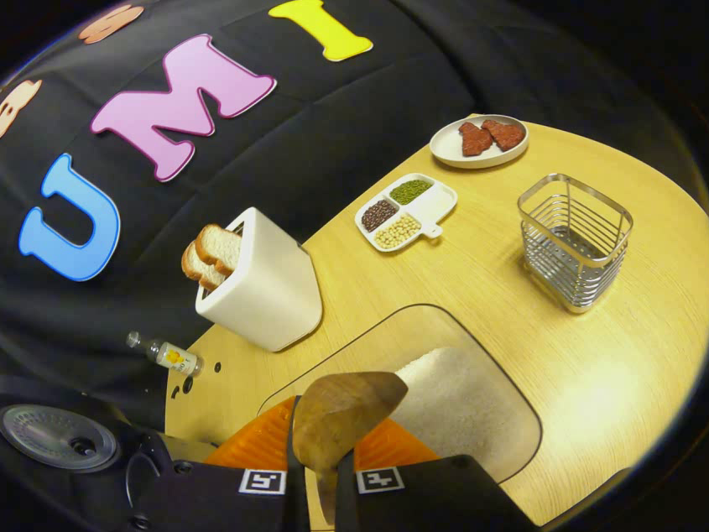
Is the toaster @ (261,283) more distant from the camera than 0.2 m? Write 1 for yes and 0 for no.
1
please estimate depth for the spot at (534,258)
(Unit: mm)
Around 229 mm
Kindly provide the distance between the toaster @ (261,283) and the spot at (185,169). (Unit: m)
Around 0.389 m
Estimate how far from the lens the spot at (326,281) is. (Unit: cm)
Around 45.6 cm
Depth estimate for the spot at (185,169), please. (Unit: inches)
Around 18.3 in
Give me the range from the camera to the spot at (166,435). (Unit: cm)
Around 22.0 cm
